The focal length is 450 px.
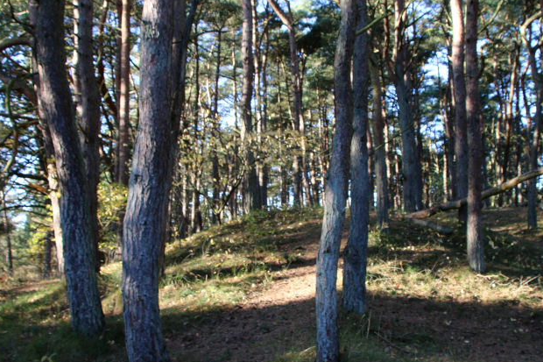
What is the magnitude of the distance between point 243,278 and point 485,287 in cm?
502

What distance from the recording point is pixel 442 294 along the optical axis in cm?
877

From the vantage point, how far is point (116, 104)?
14.4 meters

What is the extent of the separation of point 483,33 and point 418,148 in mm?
5876

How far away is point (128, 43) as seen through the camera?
12171 millimetres

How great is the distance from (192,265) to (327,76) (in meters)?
13.1

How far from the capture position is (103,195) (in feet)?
35.4

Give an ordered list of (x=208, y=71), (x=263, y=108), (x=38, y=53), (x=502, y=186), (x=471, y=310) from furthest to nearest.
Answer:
(x=208, y=71) → (x=263, y=108) → (x=502, y=186) → (x=471, y=310) → (x=38, y=53)

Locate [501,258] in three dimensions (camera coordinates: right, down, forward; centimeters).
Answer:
(564, 189, 1083)

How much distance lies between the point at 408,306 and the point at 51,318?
655 cm

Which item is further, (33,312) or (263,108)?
(263,108)

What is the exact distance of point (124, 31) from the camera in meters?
12.0

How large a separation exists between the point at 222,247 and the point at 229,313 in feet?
10.8

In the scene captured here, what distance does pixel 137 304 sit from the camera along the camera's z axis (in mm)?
5672

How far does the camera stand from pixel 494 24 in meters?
19.6

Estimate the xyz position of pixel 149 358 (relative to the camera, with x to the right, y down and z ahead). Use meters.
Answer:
(-1.48, 2.16, 5.68)

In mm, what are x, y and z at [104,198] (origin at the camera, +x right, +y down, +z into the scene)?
(-3844, 404, 10804)

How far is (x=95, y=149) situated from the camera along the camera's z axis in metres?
8.94

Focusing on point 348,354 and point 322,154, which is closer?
point 348,354

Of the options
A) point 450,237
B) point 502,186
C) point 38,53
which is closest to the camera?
point 38,53

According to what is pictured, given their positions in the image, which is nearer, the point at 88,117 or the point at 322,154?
the point at 88,117

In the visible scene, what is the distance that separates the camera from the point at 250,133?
1346 cm

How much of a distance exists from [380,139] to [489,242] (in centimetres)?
399
